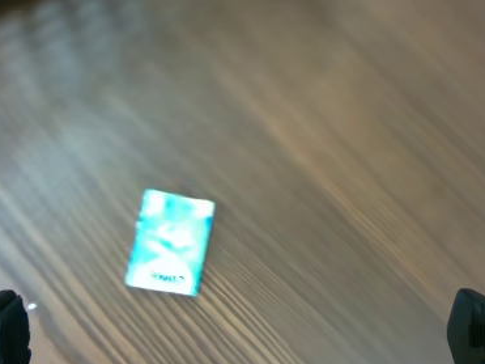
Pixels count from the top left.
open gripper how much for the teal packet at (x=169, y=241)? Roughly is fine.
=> 6cm
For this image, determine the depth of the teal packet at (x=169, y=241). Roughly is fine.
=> 32cm
